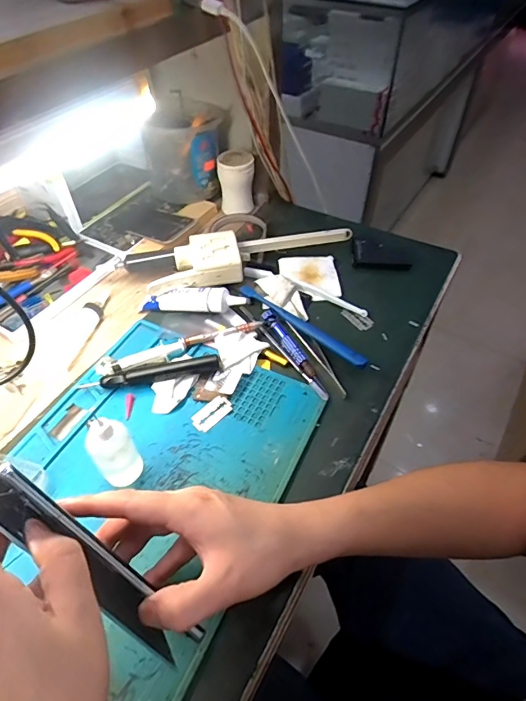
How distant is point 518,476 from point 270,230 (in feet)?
1.470

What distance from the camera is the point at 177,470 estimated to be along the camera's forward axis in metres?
0.407

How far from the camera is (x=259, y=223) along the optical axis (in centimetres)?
66.3

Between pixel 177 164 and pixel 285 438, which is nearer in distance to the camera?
pixel 285 438

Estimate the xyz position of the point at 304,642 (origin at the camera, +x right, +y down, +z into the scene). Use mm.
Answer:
(94, 654, 976)

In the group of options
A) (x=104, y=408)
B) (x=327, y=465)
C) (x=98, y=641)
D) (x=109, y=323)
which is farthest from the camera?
(x=109, y=323)

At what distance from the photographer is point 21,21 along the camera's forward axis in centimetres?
31.9

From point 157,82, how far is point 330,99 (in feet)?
2.310

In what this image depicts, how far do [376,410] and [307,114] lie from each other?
3.788 ft

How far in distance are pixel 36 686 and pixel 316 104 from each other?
1.403 metres

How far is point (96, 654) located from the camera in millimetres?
206

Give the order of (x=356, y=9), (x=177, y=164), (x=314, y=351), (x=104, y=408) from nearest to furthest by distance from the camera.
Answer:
(x=104, y=408)
(x=314, y=351)
(x=177, y=164)
(x=356, y=9)

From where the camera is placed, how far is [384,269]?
592 mm

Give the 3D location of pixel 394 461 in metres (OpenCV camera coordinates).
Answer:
(0.378, 0.321, 1.255)

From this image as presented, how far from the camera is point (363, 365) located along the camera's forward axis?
469 millimetres

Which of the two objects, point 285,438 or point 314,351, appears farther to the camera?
point 314,351

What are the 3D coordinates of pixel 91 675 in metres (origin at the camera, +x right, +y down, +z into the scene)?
(-0.078, 0.148, 0.199)

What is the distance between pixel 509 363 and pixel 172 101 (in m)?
1.273

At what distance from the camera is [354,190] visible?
137.4 cm

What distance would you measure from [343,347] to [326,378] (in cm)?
4.0

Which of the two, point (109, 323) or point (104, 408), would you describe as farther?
point (109, 323)

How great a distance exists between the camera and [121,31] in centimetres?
35.8

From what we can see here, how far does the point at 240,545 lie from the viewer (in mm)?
274
